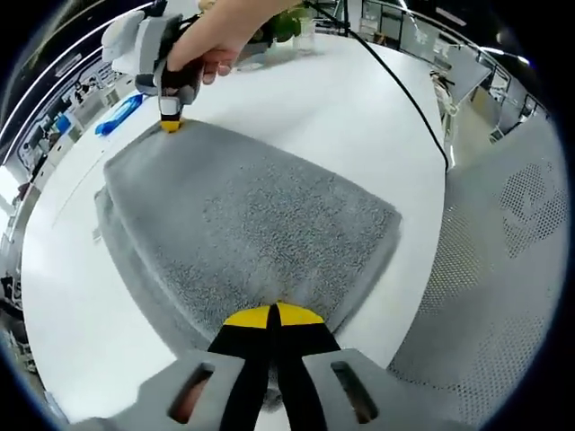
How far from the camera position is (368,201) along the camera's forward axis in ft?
0.438

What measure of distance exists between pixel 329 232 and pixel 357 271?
3.2 centimetres

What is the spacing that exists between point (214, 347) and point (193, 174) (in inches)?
5.94

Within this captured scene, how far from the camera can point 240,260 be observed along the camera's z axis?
121 mm

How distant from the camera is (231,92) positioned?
0.299 meters

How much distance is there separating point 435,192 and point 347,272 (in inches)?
6.01

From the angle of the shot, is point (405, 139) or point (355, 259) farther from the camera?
point (405, 139)

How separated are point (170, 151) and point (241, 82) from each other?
25.6 centimetres

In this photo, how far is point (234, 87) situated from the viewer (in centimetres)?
31.1

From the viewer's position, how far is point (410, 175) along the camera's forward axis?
0.561ft

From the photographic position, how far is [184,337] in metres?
0.101

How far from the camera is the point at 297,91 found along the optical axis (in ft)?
0.907

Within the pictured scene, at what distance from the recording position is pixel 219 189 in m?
0.152

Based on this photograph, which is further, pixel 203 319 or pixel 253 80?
pixel 253 80

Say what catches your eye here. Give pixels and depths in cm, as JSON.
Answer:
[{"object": "white table", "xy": [359, 117], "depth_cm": 22.7}]

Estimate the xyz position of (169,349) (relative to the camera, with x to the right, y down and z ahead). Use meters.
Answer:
(-0.087, 0.103, 0.104)

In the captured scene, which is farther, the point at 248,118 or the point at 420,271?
the point at 248,118

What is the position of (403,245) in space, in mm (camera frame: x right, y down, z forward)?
(105, 23, 136)
